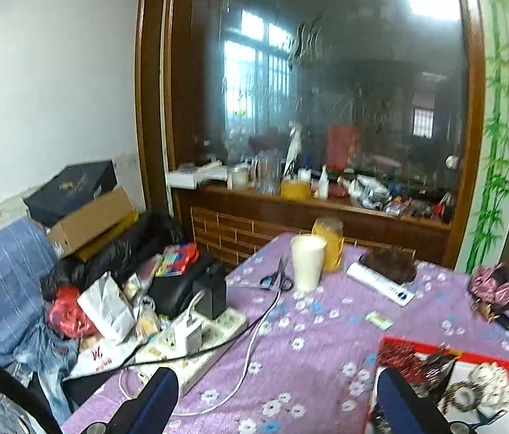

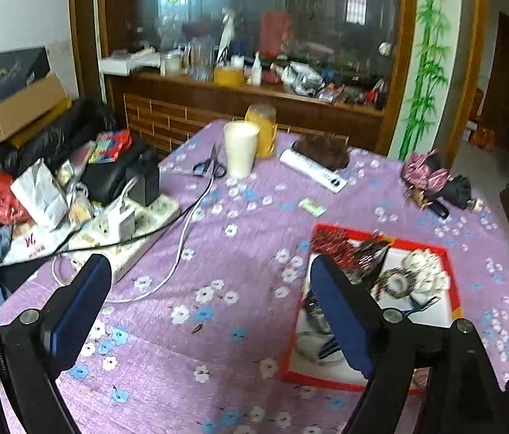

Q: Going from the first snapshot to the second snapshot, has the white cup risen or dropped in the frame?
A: risen
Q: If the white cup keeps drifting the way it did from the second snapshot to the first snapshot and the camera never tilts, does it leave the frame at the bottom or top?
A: bottom
